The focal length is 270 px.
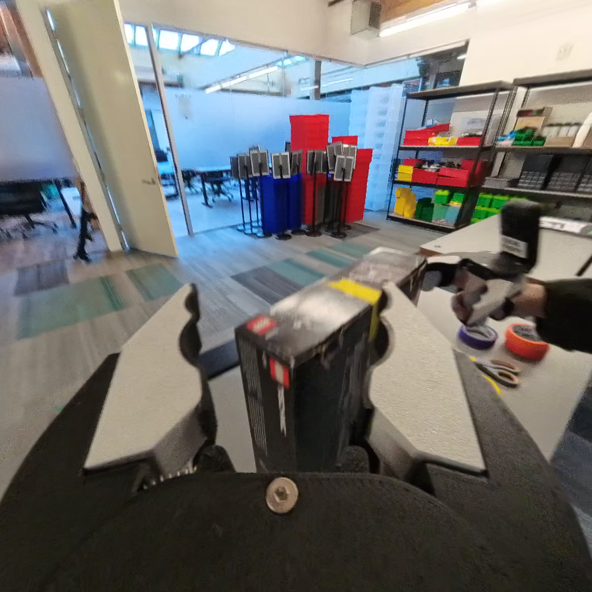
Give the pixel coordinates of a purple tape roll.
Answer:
(477, 335)

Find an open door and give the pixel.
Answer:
[124,139]

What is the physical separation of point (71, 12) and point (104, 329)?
9.552 feet

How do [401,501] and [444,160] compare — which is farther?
[444,160]

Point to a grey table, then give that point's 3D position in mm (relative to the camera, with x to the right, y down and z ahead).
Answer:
(545,402), at (565, 244, 625)

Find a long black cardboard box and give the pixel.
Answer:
(303, 385)

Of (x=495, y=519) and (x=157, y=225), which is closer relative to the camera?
(x=495, y=519)

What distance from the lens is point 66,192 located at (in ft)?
15.400

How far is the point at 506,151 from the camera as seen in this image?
11.334 feet

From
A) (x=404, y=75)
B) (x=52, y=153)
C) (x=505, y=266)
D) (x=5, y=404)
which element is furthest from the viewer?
(x=404, y=75)

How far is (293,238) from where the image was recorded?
4.177 m

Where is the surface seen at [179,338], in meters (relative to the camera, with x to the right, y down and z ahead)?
(-0.040, 0.015, 0.092)

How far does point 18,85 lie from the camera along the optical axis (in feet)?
8.817

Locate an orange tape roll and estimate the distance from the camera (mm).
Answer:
(526, 343), 737 mm

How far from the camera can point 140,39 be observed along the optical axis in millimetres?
3262

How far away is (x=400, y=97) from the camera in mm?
4519

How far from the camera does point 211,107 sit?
3875 mm

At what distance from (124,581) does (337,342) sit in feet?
0.644

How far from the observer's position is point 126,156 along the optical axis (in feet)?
9.957

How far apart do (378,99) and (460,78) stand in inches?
46.66

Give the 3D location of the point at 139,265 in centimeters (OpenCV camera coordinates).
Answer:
(-189.0, -36.0, 323.6)

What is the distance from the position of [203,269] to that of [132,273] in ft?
2.574
